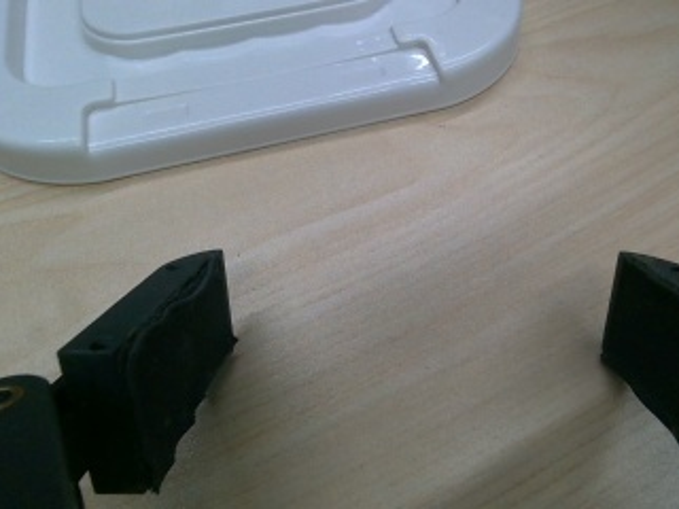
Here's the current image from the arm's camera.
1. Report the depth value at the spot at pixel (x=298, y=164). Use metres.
Approx. 0.128 metres
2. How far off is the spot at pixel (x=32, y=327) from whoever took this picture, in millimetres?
Approx. 111 millimetres
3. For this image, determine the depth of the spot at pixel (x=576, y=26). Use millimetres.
Approx. 147 millimetres
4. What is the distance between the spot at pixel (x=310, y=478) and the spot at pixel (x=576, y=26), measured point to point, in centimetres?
Approx. 15.7 centimetres
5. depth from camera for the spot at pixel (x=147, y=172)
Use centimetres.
Approx. 13.0 centimetres
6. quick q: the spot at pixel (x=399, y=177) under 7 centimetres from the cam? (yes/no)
No
